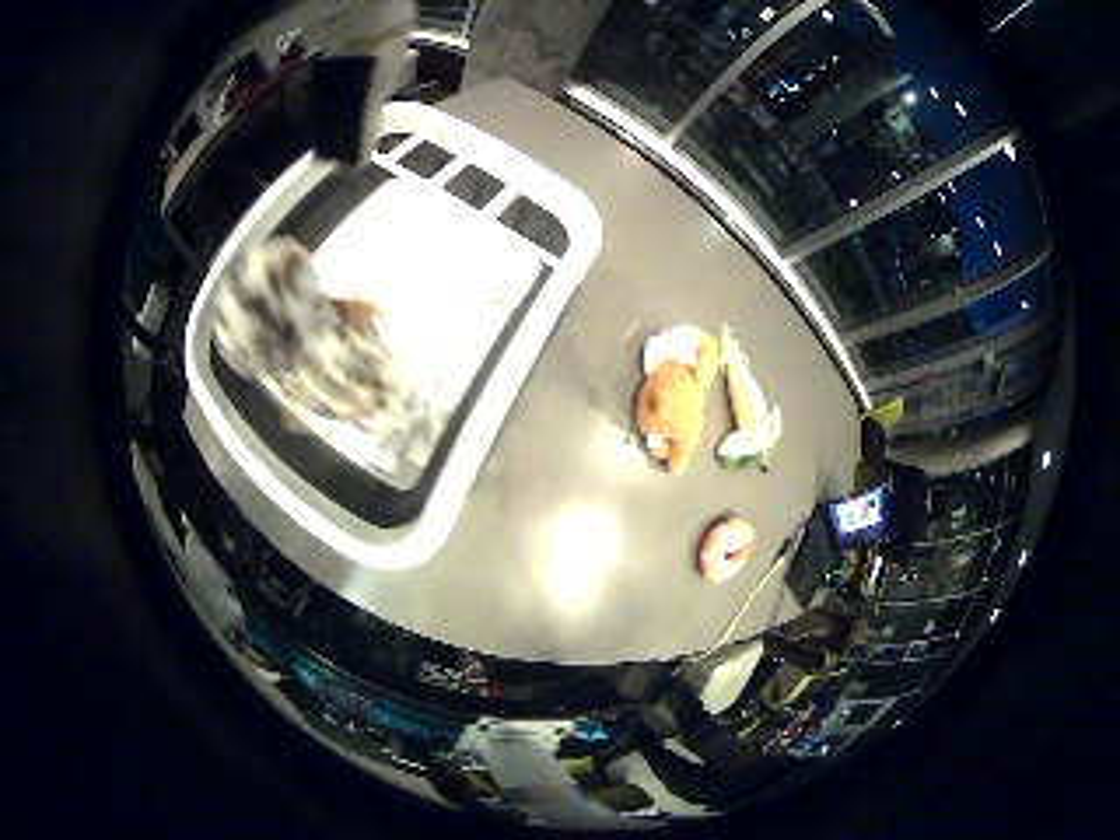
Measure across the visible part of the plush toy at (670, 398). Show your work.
Real span ~ 18.7 cm
Edge pixels: (656, 455), (689, 326)
Apparent span = sqrt((689 - 656)**2 + (455 - 326)**2) = 133 px
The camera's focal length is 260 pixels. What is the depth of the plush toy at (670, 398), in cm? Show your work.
Distance = focal length * real span / apparent span = 260 * 18.7 / 133 = 36.6 cm
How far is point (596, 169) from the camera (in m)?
0.461
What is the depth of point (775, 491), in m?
0.478
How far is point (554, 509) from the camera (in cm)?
28.7
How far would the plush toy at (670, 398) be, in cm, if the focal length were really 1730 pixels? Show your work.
Distance = focal length * real span / apparent span = 1730 * 18.7 / 133 = 243.2 cm
